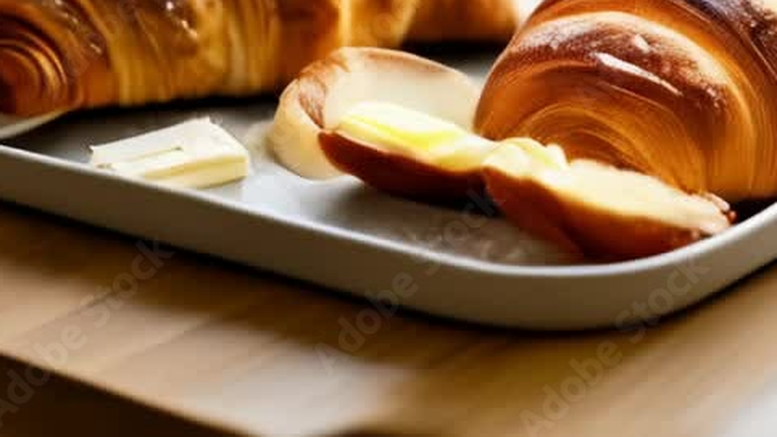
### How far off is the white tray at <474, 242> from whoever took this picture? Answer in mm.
approx. 770 mm

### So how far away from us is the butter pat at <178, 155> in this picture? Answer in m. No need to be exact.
approx. 0.80 m

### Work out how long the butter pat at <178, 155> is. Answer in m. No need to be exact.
approx. 0.04 m

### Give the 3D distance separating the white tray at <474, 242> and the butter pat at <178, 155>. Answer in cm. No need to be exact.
approx. 9 cm

